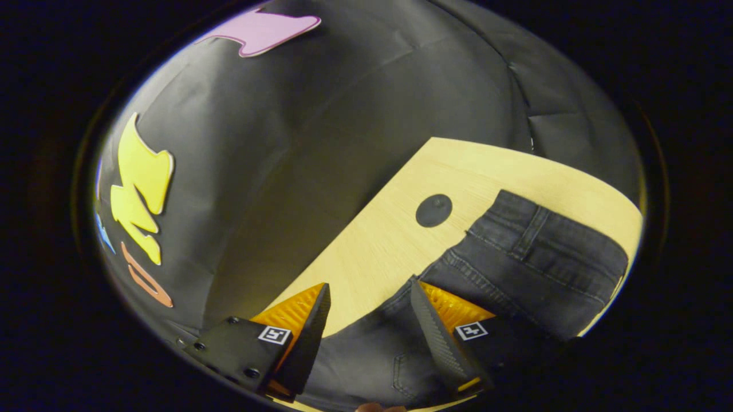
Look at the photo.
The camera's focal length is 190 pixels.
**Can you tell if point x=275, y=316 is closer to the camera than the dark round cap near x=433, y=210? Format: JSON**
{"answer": true}

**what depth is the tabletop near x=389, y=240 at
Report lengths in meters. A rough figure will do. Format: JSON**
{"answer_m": 0.27}

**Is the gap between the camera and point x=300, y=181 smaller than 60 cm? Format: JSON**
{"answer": true}

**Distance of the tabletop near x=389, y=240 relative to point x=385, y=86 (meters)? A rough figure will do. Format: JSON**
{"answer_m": 0.31}

